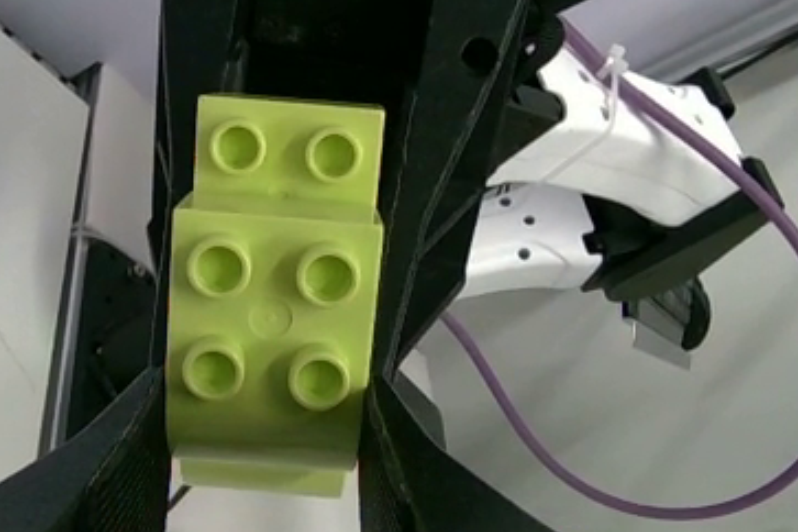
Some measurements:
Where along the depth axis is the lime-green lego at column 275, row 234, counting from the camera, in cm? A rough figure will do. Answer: Roughly 13 centimeters
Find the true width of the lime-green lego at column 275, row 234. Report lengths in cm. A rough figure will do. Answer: Roughly 3 centimeters
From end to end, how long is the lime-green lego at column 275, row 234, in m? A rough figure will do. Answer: Roughly 0.06 meters
